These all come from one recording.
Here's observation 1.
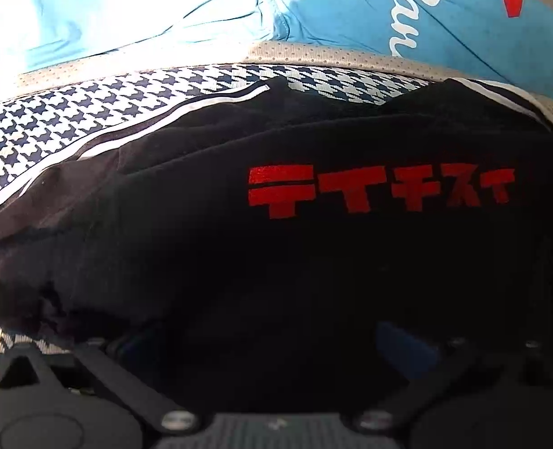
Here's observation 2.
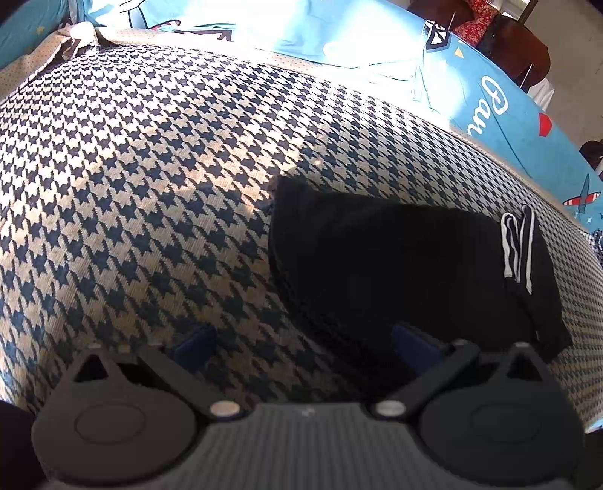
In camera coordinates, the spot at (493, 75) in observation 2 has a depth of 35.9 centimetres.
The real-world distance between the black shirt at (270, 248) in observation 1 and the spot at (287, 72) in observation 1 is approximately 21.3 centimetres.
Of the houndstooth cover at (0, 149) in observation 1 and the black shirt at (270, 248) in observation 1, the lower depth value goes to the black shirt.
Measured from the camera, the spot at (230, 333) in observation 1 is 13.8 centimetres away.
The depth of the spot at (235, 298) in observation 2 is 17.1 centimetres.
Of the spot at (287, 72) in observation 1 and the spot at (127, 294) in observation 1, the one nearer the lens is the spot at (127, 294) in observation 1.
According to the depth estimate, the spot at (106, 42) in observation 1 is 28.2 centimetres from the camera.
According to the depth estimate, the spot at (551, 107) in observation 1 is 38.3 centimetres from the camera.
